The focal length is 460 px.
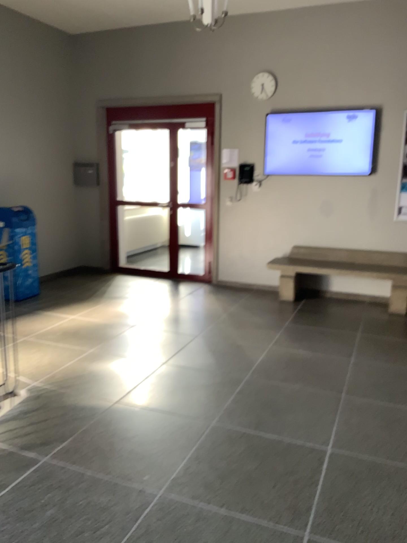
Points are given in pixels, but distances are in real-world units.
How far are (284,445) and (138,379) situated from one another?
1.24 m

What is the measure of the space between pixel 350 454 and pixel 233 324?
2219 mm

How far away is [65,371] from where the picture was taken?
3.47 meters

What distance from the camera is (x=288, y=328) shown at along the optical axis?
4.51m

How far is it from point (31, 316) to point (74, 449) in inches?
96.5

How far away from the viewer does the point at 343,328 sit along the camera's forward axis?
4.55m

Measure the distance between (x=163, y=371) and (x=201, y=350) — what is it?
0.53 metres

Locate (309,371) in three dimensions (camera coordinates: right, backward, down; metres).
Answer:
(0.81, -3.55, 0.78)

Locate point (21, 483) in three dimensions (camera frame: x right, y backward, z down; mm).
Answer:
(-892, -2227, 1040)

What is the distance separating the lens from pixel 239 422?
110 inches

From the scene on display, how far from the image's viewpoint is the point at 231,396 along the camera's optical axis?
3.11 meters

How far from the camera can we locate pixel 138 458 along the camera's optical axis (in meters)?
2.44

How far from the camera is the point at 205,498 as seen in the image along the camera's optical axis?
213 centimetres

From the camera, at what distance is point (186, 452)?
2.49m

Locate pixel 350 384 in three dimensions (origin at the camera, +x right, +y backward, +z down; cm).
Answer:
(106, -333, 83)

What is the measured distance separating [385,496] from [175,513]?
3.27 feet

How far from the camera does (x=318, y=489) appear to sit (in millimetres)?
2197
